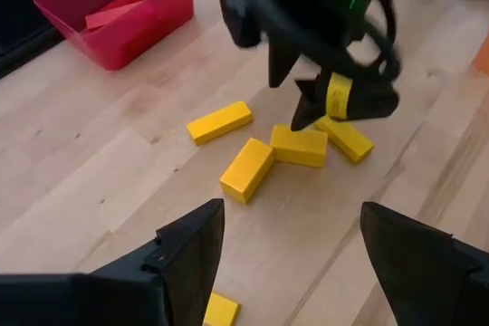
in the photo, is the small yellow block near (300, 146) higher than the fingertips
yes
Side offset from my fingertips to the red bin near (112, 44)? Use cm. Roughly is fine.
21 left
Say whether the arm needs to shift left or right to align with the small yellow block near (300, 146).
right
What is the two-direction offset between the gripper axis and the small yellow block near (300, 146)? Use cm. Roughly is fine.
3 right, 3 down
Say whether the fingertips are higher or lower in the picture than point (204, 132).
lower
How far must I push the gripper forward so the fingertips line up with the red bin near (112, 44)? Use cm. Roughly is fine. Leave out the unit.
31
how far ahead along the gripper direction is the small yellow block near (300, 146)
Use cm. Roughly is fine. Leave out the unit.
20
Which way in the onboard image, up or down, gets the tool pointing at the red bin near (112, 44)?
up
